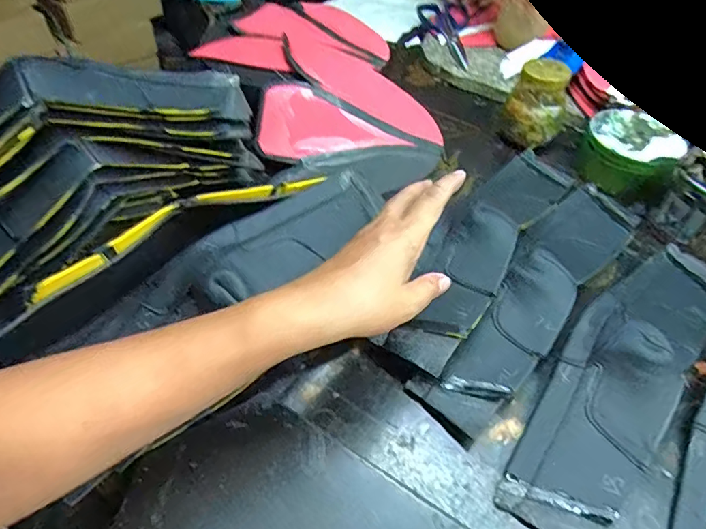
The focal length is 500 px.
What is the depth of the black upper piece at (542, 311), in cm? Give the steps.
Edges: (610, 198), (448, 422)
Real size: about 25.4 cm
Size in pixels = sqrt((610 - 448)^2 + (422 - 198)^2) = 276 px
Distance from the camera = focal length * real size / size in pixels = 500 * 25.4 / 276 = 46.0 cm
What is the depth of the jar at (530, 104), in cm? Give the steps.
Edges: (560, 61), (517, 147)
Real size: about 11.6 cm
Size in pixels = sqrt((560 - 517)^2 + (147 - 61)^2) = 96 px
Distance from the camera = focal length * real size / size in pixels = 500 * 11.6 / 96 = 60.4 cm
